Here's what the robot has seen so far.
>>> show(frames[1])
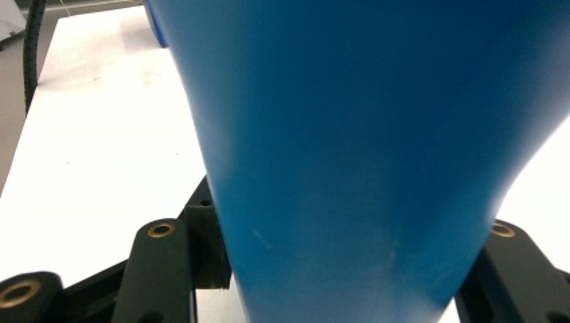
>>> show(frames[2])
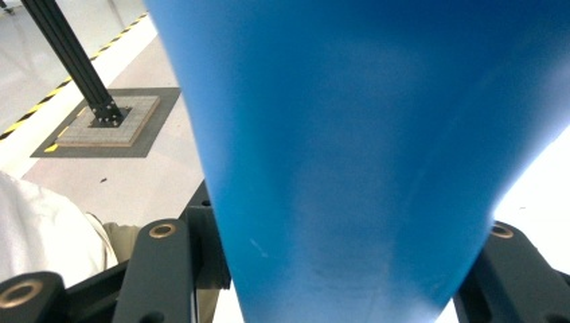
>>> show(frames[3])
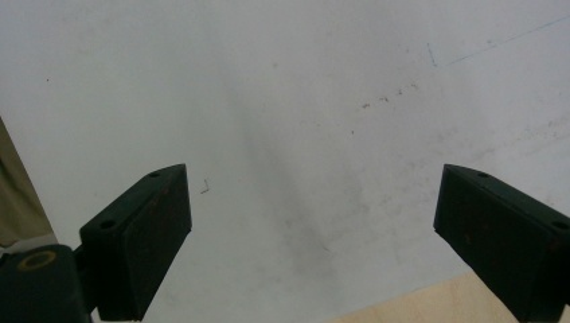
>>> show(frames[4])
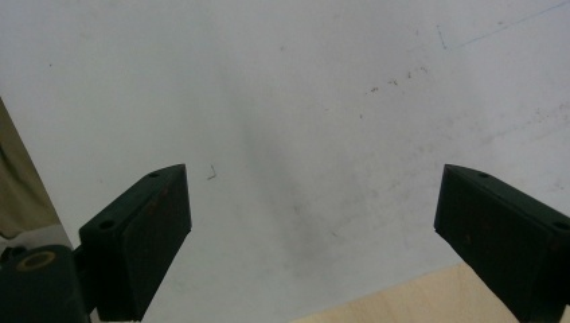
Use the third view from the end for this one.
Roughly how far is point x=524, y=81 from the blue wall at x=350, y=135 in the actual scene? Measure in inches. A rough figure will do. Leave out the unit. 1
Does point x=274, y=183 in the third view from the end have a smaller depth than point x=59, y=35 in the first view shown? yes
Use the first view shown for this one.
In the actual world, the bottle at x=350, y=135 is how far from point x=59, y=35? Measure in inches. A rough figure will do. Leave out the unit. 22
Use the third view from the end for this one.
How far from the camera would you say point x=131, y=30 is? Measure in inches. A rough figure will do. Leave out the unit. 110
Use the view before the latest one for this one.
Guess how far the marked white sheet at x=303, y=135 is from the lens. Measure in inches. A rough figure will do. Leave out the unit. 7
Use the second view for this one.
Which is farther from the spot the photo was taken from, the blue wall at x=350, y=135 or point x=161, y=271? point x=161, y=271
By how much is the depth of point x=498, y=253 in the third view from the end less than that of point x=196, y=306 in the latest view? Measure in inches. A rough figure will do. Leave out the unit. 5
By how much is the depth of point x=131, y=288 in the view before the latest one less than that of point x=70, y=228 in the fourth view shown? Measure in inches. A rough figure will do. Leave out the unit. 5
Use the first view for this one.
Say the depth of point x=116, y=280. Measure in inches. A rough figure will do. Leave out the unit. 3
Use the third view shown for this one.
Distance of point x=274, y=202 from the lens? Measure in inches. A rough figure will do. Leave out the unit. 7
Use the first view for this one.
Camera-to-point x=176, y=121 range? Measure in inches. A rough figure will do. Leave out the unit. 11
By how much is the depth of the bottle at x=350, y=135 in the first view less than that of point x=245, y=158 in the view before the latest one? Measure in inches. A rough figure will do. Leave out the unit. 5
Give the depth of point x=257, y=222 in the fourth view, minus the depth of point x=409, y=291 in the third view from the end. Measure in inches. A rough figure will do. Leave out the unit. 5
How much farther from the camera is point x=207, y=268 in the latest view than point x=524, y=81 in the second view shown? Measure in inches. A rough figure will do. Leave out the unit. 6
